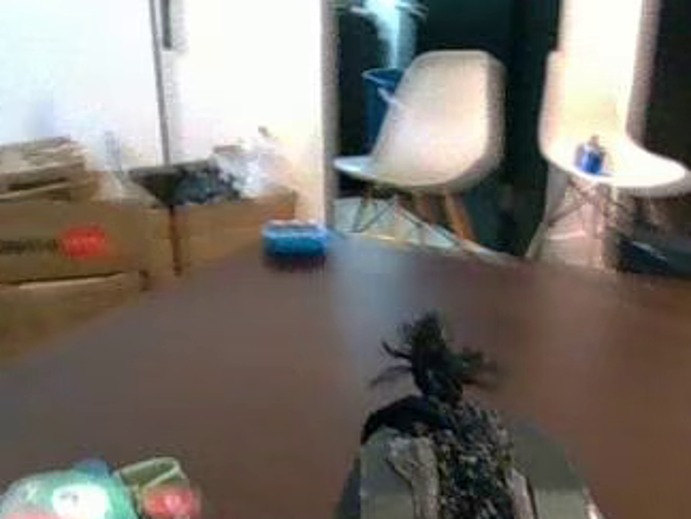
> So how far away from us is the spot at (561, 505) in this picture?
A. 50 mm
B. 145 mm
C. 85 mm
C
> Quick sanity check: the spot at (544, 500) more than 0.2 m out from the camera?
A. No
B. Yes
A
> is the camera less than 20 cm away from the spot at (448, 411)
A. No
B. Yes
B
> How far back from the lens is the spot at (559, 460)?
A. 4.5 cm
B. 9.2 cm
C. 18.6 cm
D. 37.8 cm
B
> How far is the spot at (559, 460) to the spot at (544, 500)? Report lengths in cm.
0.8 cm.
